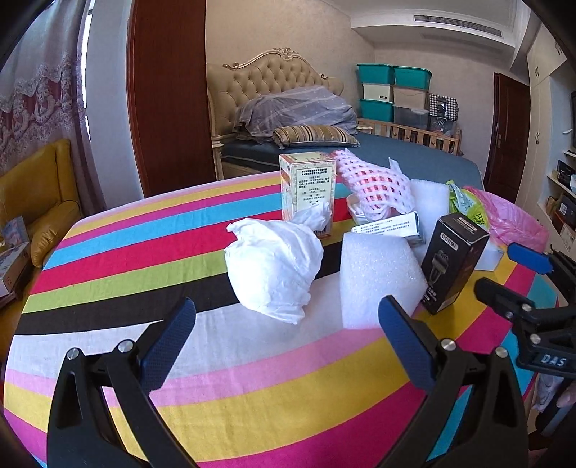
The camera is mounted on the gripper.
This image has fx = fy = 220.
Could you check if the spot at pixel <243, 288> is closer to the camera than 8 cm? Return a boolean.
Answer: False
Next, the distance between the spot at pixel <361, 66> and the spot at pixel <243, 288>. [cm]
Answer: 392.9 cm
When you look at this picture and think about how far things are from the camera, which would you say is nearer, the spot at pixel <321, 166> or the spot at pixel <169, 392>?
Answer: The spot at pixel <169, 392>
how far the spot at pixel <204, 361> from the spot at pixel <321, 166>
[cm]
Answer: 21.3 cm
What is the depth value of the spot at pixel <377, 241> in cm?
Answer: 18.3 cm
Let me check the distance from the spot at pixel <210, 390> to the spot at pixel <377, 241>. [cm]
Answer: 18.0 cm
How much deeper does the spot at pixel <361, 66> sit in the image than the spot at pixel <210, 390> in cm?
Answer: 252.0 cm
